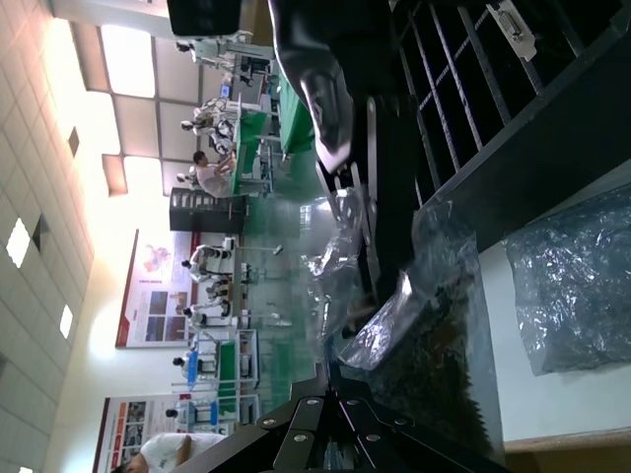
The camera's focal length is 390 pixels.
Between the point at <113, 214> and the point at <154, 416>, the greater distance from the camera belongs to the point at <113, 214>.
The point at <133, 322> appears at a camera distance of 7.20 m.
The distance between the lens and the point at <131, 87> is 6.82 m.
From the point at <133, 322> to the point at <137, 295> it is 0.54 m.
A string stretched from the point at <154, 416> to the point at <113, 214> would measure 4.09 m.
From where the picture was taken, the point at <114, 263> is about 7.67 m away.
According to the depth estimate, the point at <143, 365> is 6.92 m from the camera.
